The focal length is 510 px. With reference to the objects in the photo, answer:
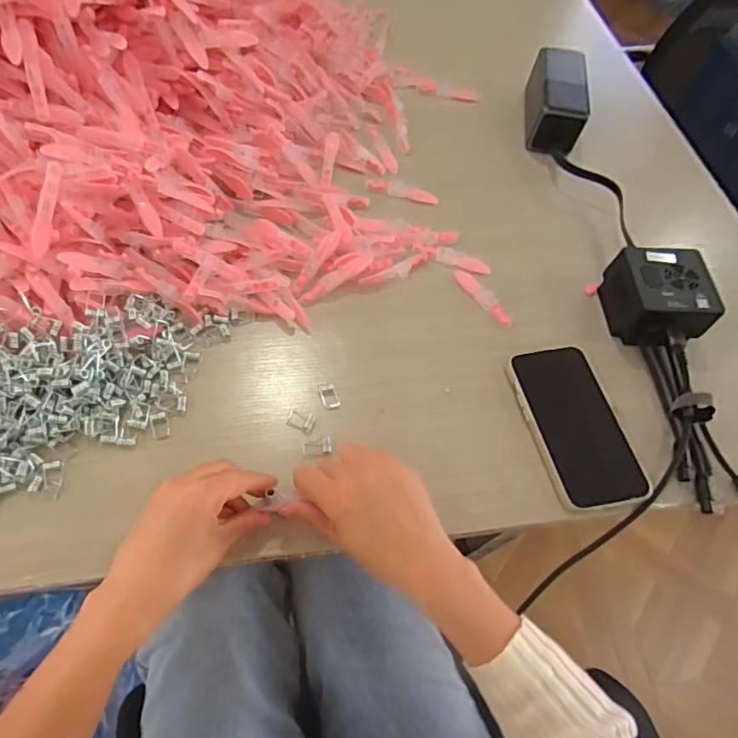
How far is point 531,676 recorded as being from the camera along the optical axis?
0.305 m

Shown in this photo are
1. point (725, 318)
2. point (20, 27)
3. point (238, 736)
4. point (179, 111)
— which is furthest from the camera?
point (725, 318)

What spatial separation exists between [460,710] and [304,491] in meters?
0.253

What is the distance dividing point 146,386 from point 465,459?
27.5cm

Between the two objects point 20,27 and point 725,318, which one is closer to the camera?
point 20,27

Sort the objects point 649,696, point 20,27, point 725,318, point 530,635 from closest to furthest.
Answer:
point 530,635 < point 20,27 < point 725,318 < point 649,696

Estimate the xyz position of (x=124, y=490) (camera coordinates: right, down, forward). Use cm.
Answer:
(-18.9, 9.4, 36.7)

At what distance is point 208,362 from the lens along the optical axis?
44.0 cm

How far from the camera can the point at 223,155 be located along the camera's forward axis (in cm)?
53.5

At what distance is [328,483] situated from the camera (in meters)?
0.340

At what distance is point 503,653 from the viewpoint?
307 mm

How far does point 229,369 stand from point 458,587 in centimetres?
25.5

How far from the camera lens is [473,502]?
1.331ft

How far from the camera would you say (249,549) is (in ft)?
1.190

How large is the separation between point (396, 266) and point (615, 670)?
43.29 inches

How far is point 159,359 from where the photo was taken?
1.406ft

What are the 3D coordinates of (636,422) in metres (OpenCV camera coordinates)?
(0.226, 0.049, 0.462)

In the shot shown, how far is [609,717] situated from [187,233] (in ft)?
1.645

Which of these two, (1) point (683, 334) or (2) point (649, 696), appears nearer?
(1) point (683, 334)

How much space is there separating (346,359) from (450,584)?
0.712 ft

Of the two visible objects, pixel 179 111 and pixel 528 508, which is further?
pixel 179 111

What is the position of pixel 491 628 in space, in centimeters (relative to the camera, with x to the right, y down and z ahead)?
(7.5, 16.3, 31.2)

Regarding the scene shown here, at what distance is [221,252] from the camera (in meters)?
0.495
